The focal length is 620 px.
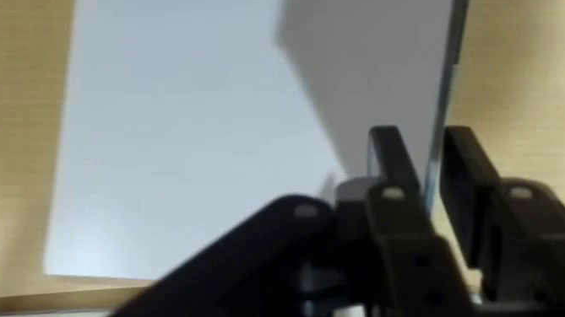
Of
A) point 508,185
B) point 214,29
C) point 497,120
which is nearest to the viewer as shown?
point 508,185

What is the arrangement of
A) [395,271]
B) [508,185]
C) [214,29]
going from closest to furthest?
[395,271] → [508,185] → [214,29]

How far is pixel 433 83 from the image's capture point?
12.73 inches

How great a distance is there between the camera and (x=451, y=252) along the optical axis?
101mm

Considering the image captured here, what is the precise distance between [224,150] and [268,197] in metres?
0.03

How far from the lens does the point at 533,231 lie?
114 mm

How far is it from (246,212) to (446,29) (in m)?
0.14

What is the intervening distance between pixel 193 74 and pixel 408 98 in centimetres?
11.4

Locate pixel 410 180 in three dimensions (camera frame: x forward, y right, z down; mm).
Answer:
(136, 28, 5)

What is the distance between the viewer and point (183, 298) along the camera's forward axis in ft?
0.32

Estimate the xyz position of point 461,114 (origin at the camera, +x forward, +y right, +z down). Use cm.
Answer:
(33.5, 9.9, -2.4)

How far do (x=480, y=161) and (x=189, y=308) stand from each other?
0.08 m

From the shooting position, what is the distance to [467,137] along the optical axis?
0.16 meters

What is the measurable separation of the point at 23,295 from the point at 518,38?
0.29 meters

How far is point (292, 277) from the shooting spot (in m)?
0.11

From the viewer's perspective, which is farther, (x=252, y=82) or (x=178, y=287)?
(x=252, y=82)

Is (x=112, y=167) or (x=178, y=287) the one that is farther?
(x=112, y=167)

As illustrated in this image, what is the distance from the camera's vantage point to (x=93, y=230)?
30.8 centimetres

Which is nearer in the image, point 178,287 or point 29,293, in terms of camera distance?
point 178,287

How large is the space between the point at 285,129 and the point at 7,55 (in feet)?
0.44

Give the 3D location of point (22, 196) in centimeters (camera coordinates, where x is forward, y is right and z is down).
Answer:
(30.8, -12.5, 1.8)

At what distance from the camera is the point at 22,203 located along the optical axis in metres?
0.31

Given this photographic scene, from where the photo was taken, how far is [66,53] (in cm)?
29.4
